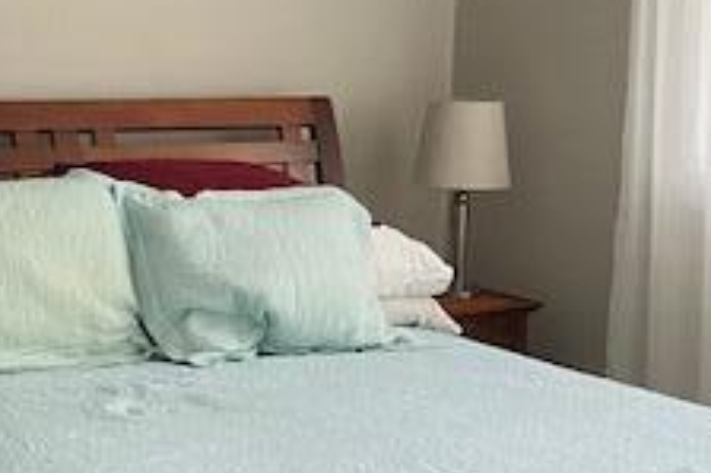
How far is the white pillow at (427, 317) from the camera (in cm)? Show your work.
Edge pixels: (386, 316), (460, 324)
True span: about 17.6 cm
Span in pixels = sqrt((460 - 386)^2 + (324 - 316)^2) = 74 px
Focal length: about 1650 px
Depth = focal length * true span / span in pixels = 1650 * 17.6 / 74 = 392.4 cm
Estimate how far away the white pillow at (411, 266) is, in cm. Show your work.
Edge pixels: (374, 265), (450, 266)
True span: about 18.2 cm
Span in pixels = sqrt((450 - 374)^2 + (266 - 265)^2) = 76 px
Depth = focal length * true span / span in pixels = 1650 * 18.2 / 76 = 395.1 cm
